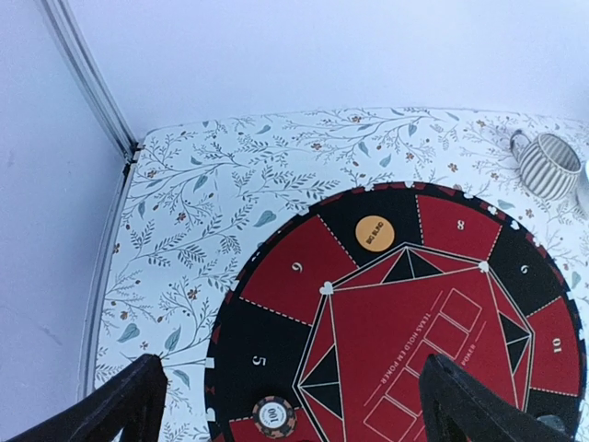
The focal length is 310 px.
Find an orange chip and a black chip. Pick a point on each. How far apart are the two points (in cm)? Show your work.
Orange chip: at (375, 233), depth ≈ 37.6 cm
Black chip: at (274, 417), depth ≈ 25.9 cm
Gap across the image ≈ 20.9 cm
Depth gap = 37.6 − 25.9 = 11.7 cm
Straight-line distance = √(gap across the image² + depth gap²) = √(20.9² + 11.7²) = 24.0 cm
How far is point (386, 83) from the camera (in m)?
0.462
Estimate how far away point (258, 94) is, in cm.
47.4
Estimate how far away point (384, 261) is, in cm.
35.7
